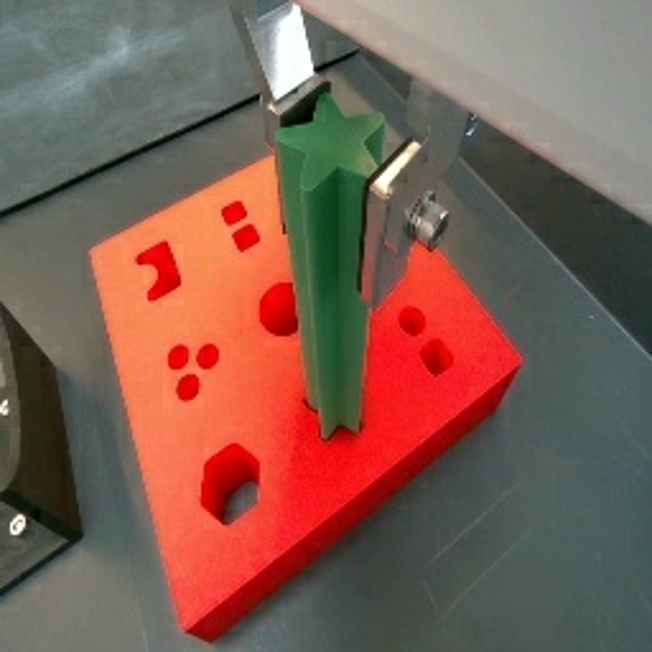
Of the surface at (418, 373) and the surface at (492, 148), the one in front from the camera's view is the surface at (418, 373).
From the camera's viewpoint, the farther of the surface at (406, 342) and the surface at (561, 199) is the surface at (561, 199).
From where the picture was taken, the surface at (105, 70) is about 417 mm away.
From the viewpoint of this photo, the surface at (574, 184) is 319 mm away.
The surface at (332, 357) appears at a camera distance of 179 mm.
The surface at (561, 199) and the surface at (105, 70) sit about 456 mm from each other.
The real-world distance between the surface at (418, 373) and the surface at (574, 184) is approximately 192 mm.
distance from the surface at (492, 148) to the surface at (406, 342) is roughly 210 mm
